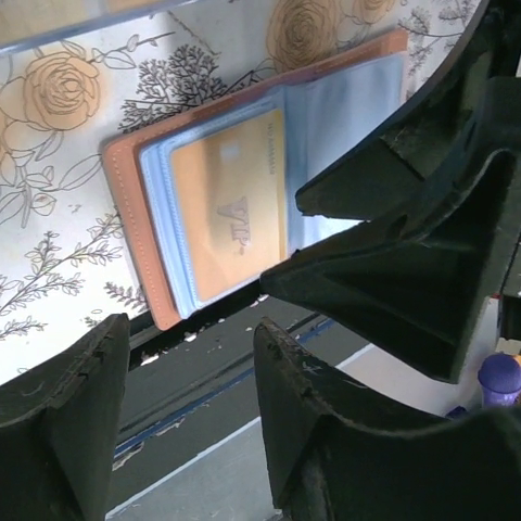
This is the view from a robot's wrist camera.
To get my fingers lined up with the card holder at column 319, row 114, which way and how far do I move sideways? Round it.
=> 2 inches to the right
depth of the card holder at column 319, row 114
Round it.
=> 8 inches
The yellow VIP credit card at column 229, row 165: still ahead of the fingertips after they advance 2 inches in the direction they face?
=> yes
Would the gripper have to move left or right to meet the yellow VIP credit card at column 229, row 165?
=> right
